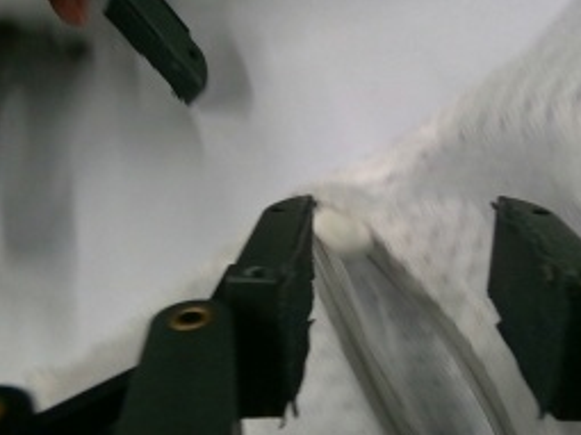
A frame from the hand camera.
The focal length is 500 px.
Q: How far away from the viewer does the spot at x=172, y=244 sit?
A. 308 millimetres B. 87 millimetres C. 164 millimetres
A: C
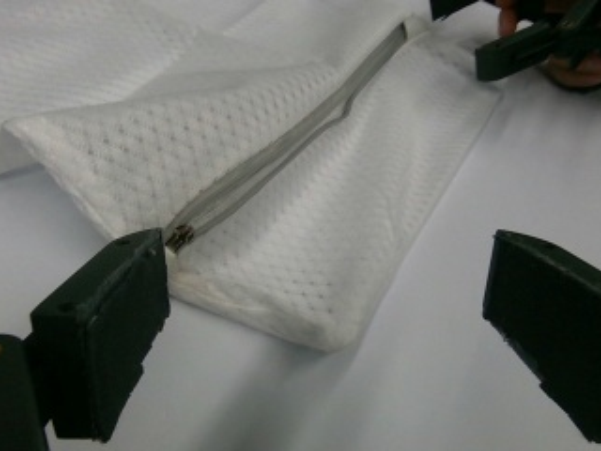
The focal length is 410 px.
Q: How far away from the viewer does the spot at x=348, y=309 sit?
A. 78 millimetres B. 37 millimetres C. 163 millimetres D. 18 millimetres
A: C
